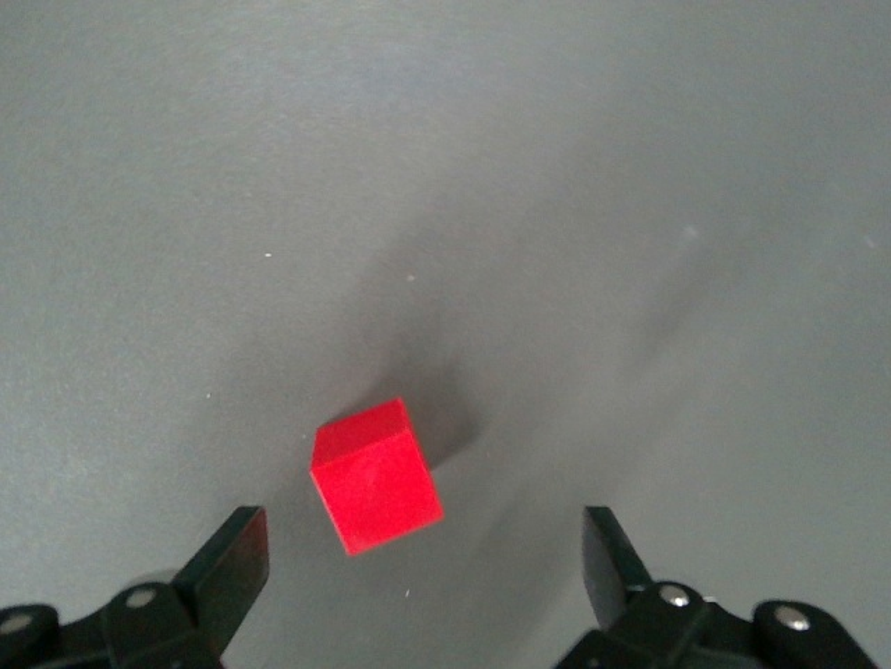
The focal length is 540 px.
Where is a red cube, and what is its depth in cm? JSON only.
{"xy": [369, 473], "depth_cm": 17.0}
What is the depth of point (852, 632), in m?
0.273
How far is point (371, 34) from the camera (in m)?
0.181
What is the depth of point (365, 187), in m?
0.190
